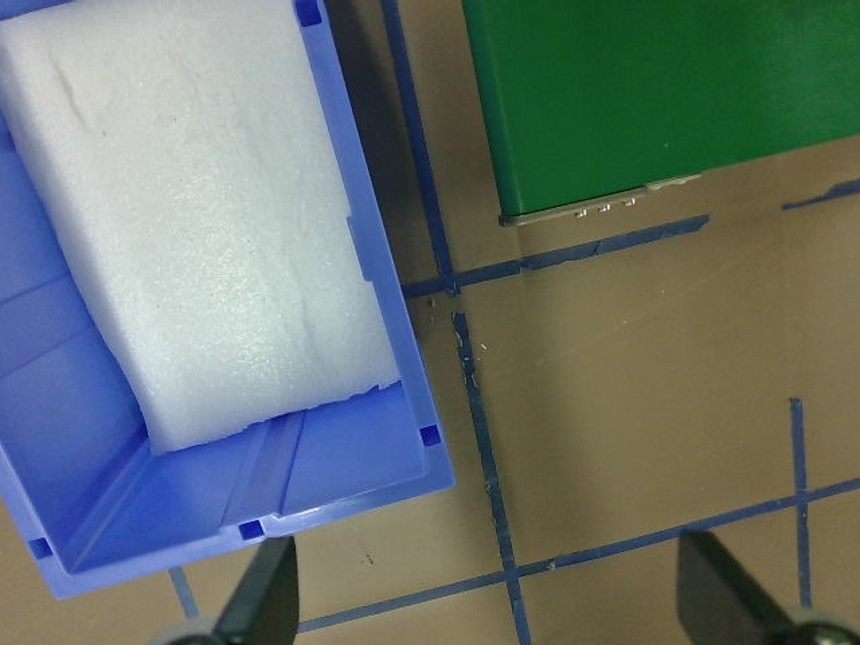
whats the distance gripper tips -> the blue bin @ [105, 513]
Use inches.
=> I'd put it at 10.2 in.
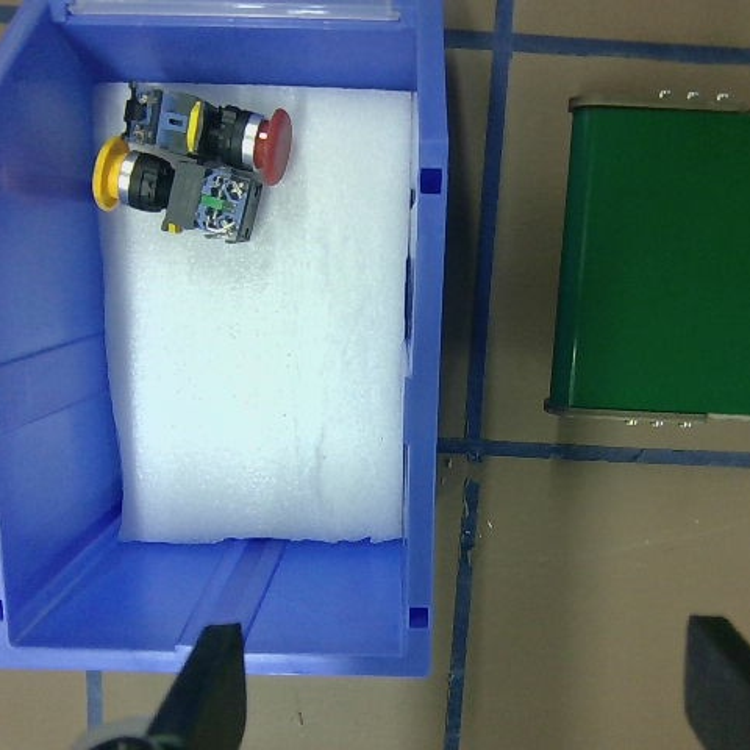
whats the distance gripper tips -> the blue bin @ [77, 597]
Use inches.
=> I'd put it at 10.9 in.
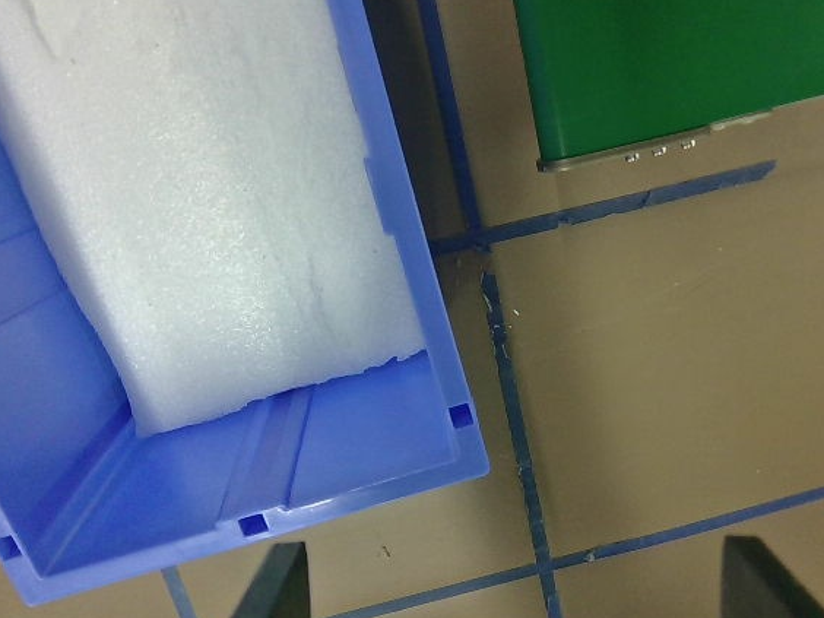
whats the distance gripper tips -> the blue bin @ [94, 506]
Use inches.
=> I'd put it at 9.6 in.
